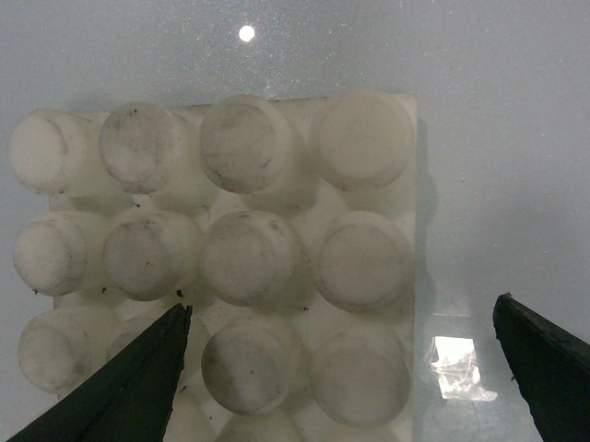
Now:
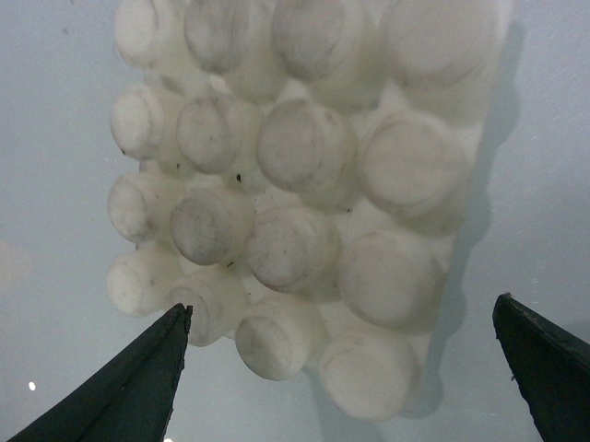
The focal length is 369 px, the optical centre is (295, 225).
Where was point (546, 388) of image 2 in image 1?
on the gripper
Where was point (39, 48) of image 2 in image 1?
out of view
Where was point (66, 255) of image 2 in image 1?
out of view
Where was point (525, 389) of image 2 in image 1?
on the gripper
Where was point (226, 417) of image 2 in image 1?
out of view
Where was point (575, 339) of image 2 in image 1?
on the gripper
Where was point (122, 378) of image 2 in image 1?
on the gripper
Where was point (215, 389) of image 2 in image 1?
out of view
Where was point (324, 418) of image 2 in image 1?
out of view
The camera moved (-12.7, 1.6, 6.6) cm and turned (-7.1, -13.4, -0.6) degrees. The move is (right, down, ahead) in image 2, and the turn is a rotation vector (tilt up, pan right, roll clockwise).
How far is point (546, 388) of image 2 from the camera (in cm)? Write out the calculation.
In image 1: it moves with the camera, so can't triangulate
Depth ≈ 8.2 cm
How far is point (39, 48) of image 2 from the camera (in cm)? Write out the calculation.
In image 1: out of view, so can't triangulate
Depth ≈ 19.5 cm
